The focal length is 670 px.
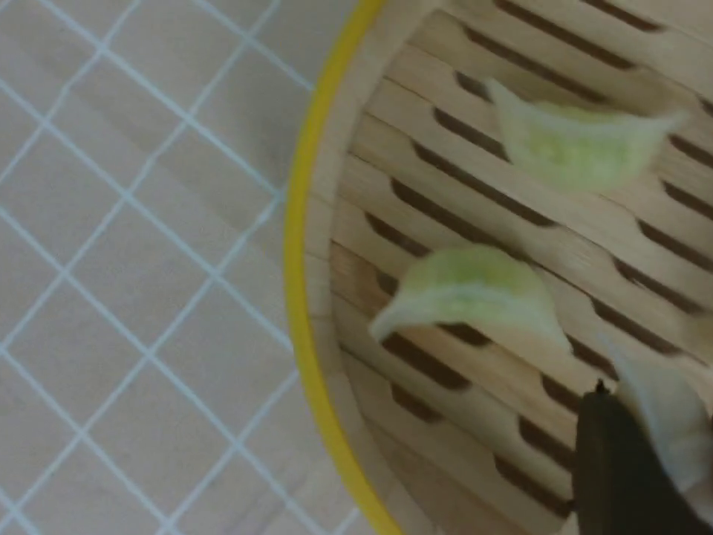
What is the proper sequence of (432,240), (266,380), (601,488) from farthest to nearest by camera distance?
(266,380)
(432,240)
(601,488)

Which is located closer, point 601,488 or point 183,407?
point 601,488

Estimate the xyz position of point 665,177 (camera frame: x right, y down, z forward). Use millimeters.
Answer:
(94, -28, 201)

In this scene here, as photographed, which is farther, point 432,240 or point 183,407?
point 183,407

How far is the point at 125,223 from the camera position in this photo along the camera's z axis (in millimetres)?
269

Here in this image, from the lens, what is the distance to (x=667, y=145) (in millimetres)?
202

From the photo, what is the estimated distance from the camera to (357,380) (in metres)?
0.207

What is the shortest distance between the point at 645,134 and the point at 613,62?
0.089 ft

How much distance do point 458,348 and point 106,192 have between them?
155 millimetres

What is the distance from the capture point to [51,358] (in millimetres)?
270

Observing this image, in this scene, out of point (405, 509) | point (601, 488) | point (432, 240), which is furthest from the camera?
point (432, 240)

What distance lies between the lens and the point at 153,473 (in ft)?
0.838

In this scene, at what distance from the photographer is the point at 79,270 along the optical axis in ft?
0.890

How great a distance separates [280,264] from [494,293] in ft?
0.294

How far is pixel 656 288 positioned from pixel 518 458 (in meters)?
0.066

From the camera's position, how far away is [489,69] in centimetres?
21.8

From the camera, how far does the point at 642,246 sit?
0.655ft

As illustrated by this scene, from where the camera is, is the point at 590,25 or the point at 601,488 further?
the point at 590,25

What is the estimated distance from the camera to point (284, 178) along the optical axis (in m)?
0.256

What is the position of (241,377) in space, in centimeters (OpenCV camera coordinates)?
(-4.2, 4.1, 25.3)

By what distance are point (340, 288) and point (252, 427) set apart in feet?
0.242

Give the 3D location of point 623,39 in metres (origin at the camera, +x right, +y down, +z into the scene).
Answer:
(0.084, -0.072, 0.209)

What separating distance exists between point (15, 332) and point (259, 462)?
0.111m
